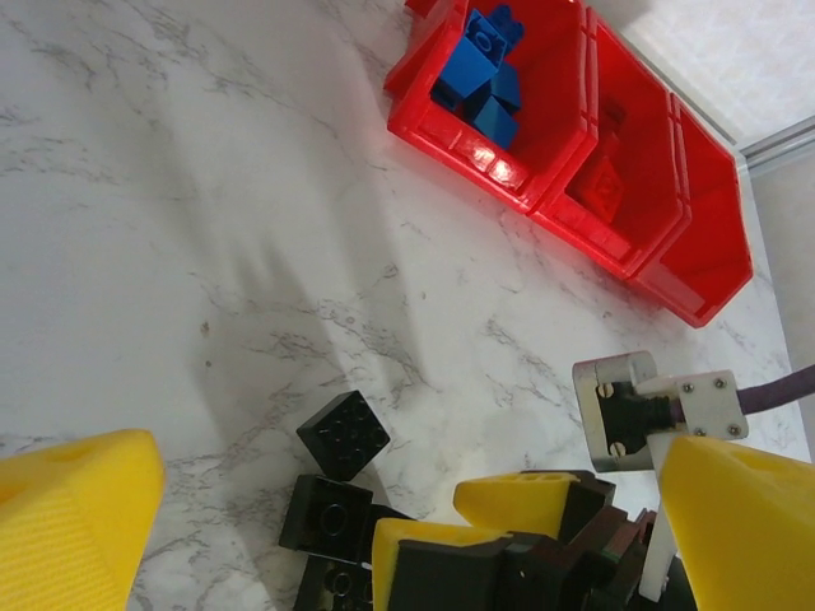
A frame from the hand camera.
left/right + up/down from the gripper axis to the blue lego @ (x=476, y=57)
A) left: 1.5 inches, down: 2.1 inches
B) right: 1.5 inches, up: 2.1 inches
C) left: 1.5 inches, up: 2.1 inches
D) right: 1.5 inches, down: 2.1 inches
B)
